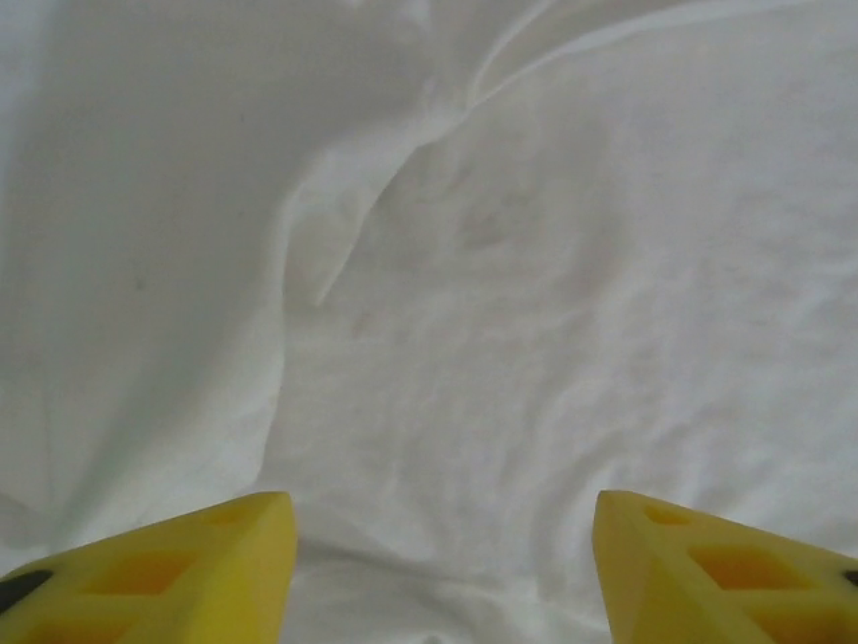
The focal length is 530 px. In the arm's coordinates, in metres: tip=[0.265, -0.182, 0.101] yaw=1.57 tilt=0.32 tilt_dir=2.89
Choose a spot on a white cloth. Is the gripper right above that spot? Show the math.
White cloth: at (591, 291)
Where the gripper would land: (422, 393)
Gap right in the image ~ 0.057 m
Gap up in the image ~ 0.034 m
Image right, in the arm's axes = (cos(yaw), sin(yaw)) = (cos(1.57), sin(1.57)) = (0.001, 1.000)
Image up, in the arm's axes = (-sin(yaw), cos(yaw)) = (-1.000, 0.001)
Move = gap right * image right + gap up * image up = 0.057 * (0.001, 1.000) + 0.034 * (-1.000, 0.001) = (-0.034, 0.057) m
New position = tip + move = (0.265, -0.182) + (-0.034, 0.057) = (0.231, -0.125) m
Distance to move = sqrt((-0.034)**2 + 0.057**2) = 0.066 m
Lined up (within 0.02 m)? 0.066 >= 0.02, so no
